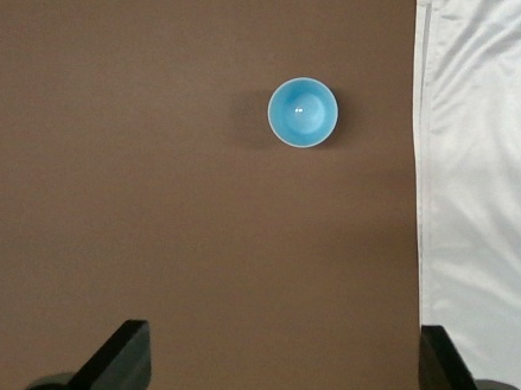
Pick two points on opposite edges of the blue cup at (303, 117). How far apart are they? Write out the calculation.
True size ≈ 8.5 cm
Opposite edges: (303, 77), (303, 147)
Size in the image = 147 − 77 = 70 px
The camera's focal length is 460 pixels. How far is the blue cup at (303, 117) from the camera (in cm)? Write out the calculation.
Depth = focal length × true size ÷ size in the image = 460 × 8.5 ÷ 70 = 55.9 cm
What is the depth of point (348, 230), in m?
0.607
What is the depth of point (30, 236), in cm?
61.2
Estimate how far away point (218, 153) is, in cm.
59.9
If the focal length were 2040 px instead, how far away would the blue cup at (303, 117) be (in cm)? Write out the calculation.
Depth = focal length × true size ÷ size in the image = 2040 × 8.5 ÷ 70 = 247.7 cm
